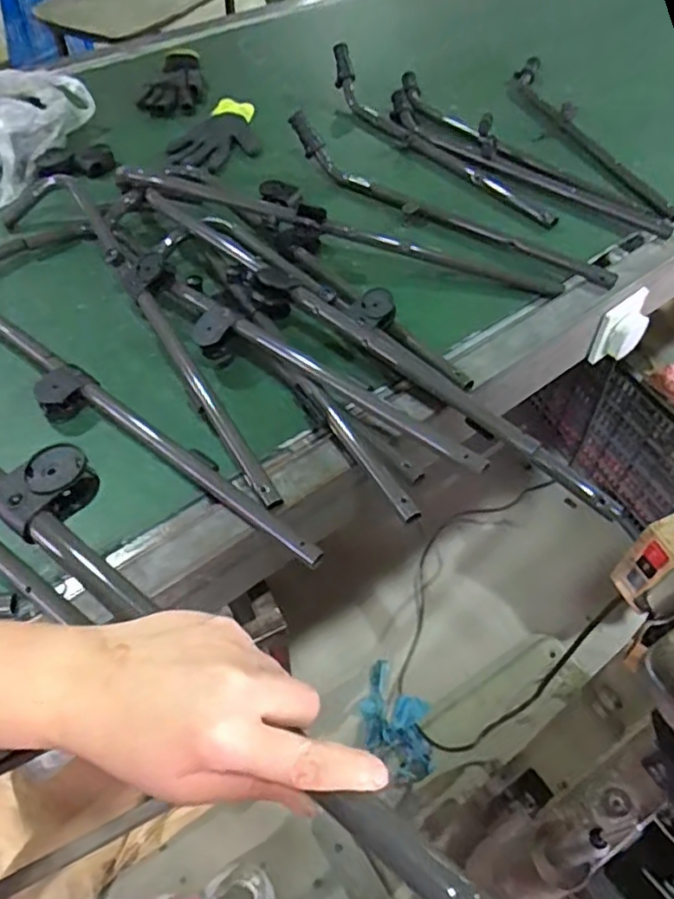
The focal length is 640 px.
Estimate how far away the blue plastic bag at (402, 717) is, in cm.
123.8
